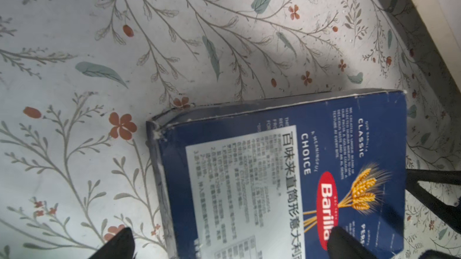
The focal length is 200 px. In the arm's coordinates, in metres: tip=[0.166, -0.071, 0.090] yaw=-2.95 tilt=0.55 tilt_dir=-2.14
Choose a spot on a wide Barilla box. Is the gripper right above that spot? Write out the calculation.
Wide Barilla box: at (271, 171)
Going straight down, the gripper lands at: (223, 230)
Offset right in the image ≈ 0.029 m
Offset up in the image ≈ 0.025 m
Image right, in the arm's axes = (cos(yaw), sin(yaw)) = (cos(-2.95), sin(-2.95)) = (-0.982, -0.190)
Image up, in the arm's axes = (-sin(yaw), cos(yaw)) = (0.190, -0.982)
Move = offset right * image right + offset up * image up = 0.029 * (-0.982, -0.190) + 0.025 * (0.190, -0.982) = (-0.024, -0.030) m
Target = tip + move = (0.166, -0.071) + (-0.024, -0.030) = (0.142, -0.101) m
Length of the move = sqrt((-0.024)^2 + (-0.030)^2) = 0.038 m
Lined up (within 0.02 m)? 0.038 >= 0.02, so no
